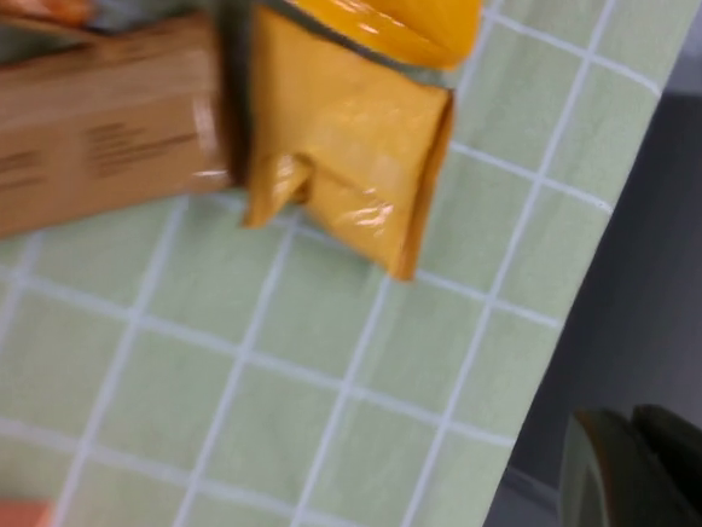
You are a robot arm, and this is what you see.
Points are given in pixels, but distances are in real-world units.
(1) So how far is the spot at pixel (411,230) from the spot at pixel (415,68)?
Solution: about 5.9 cm
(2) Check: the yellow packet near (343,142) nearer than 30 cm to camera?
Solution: yes
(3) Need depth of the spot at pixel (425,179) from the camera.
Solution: about 25.5 cm
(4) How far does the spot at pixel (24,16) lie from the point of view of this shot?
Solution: about 20.7 cm
